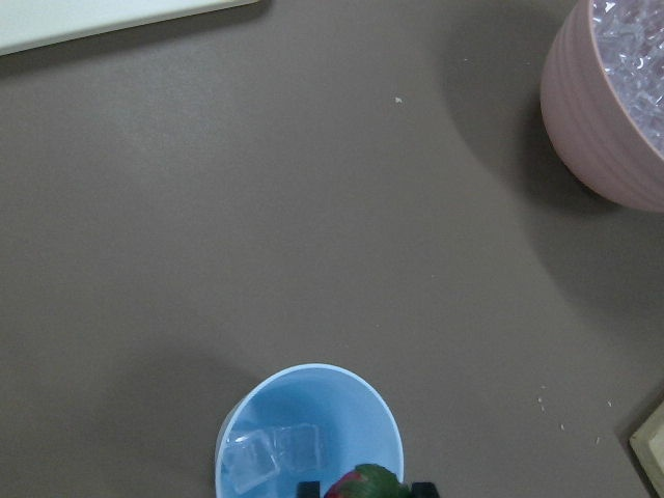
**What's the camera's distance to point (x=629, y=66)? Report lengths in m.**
0.372 meters

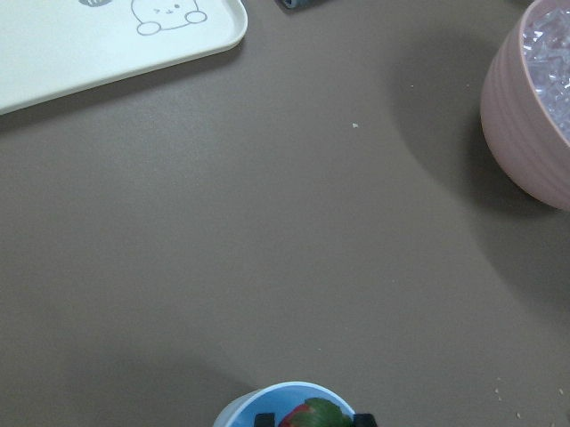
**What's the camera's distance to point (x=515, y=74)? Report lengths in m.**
0.312 meters

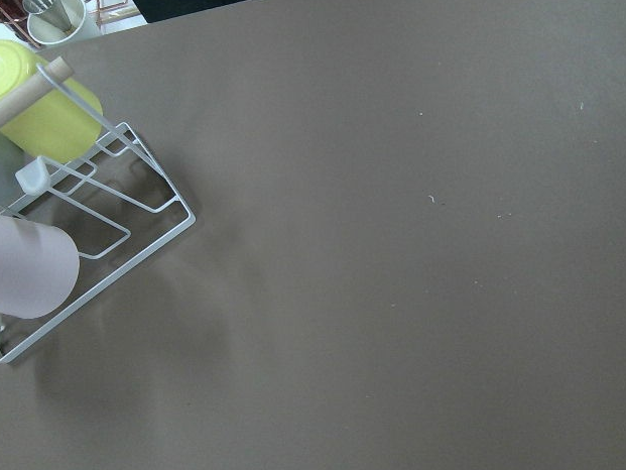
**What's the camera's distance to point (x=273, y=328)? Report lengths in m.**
0.420 meters

